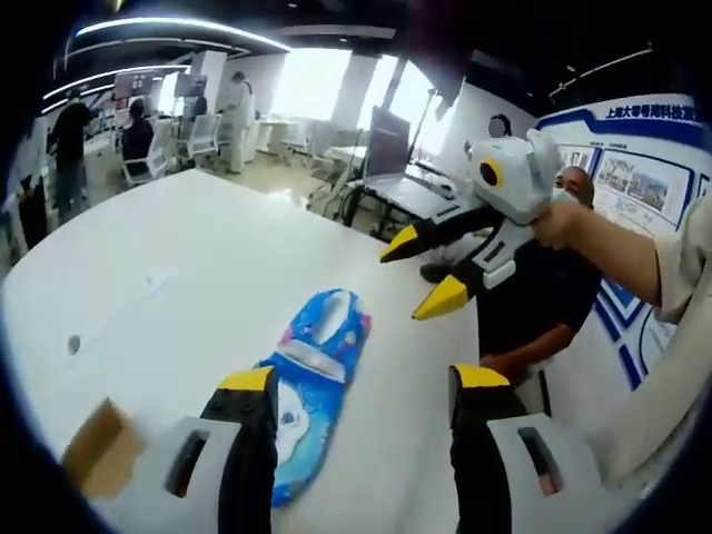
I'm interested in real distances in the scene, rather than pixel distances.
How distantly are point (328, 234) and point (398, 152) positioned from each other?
0.462 meters

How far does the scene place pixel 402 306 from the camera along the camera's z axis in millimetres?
453

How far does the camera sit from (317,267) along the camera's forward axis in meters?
0.479

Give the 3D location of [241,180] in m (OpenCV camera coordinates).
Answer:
(-1.672, -1.144, 2.754)

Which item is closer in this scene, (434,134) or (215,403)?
(215,403)

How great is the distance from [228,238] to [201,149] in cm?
281.5

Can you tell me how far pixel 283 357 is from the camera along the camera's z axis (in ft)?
0.850

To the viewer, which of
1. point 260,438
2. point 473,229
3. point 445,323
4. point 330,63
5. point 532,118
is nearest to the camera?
point 260,438

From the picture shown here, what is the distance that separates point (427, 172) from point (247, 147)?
2.966m

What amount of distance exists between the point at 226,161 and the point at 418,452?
3.965 meters

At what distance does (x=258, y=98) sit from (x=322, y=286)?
5.662m

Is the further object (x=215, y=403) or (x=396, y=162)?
(x=396, y=162)

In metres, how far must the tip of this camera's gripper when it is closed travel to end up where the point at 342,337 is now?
0.174

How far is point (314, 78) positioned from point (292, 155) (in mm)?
1828

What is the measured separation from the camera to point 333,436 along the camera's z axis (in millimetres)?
222

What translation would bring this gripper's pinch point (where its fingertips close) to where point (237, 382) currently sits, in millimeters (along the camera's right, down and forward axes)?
(-55, 2, -39)

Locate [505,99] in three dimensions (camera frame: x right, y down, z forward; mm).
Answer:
(2670, -3126, 3020)

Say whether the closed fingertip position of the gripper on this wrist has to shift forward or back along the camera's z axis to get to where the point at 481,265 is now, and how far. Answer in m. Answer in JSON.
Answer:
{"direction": "forward", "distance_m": 0.058}

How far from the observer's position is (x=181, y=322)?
0.270m

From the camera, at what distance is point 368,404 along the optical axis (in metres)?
0.271

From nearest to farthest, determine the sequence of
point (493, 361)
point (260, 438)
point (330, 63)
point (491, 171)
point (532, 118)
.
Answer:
point (260, 438), point (491, 171), point (493, 361), point (532, 118), point (330, 63)

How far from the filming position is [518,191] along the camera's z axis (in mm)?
158

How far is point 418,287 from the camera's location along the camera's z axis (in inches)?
20.51

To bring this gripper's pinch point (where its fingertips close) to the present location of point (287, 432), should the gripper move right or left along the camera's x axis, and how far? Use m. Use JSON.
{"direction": "left", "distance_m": 0.076}

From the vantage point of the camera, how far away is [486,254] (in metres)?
0.186

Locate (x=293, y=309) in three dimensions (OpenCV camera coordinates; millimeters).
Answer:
(-117, 74, 369)
